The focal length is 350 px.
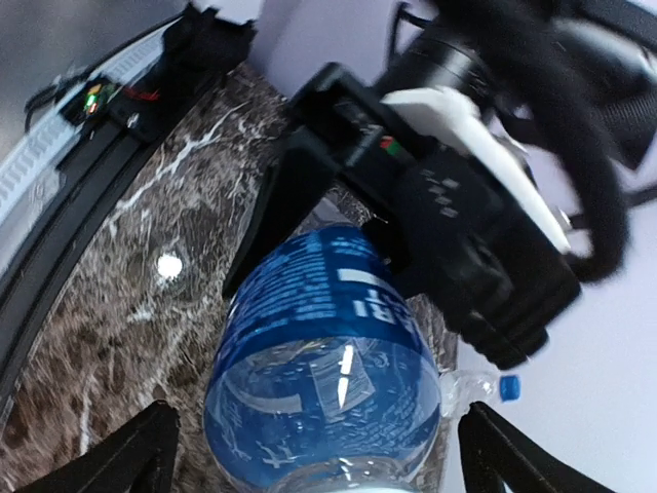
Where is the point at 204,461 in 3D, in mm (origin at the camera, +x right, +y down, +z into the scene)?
(-119, 223, 306)

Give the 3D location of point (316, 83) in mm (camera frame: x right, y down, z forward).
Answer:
(-1, -56, 111)

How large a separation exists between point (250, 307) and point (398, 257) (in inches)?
2.73

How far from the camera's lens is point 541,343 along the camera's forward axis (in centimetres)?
6.2

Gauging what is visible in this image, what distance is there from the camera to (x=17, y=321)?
0.227 metres

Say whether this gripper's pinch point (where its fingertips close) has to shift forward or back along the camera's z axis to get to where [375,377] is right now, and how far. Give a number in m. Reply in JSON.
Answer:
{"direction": "back", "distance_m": 0.022}

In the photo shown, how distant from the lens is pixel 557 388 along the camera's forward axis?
53.2 centimetres

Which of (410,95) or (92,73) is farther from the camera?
(92,73)

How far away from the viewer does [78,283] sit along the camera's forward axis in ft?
0.914

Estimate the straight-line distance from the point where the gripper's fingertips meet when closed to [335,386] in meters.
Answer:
0.033

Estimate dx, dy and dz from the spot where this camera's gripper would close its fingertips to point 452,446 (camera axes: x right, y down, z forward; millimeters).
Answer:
(275, 360, 519)

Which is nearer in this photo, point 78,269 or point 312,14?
point 78,269

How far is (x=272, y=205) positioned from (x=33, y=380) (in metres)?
0.284

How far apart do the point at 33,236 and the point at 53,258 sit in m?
0.030

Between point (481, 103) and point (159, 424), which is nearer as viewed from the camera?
point (159, 424)

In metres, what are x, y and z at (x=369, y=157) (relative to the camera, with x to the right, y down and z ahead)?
(0.017, -0.030, 0.116)

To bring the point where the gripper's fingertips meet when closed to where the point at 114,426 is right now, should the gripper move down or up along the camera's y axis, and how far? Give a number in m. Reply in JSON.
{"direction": "down", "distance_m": 0.115}

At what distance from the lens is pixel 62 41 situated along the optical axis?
0.307 metres

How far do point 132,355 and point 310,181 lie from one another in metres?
0.281

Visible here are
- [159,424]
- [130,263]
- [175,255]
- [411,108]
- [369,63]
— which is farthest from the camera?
[369,63]

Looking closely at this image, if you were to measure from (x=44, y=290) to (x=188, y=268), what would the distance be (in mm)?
158

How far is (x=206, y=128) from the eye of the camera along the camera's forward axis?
1.438 ft

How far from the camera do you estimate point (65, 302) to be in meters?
0.265

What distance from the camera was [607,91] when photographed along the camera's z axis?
3.83 inches

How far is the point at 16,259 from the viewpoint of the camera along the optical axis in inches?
9.40

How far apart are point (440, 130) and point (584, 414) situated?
26.31 inches

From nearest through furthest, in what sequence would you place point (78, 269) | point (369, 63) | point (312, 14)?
point (78, 269), point (312, 14), point (369, 63)
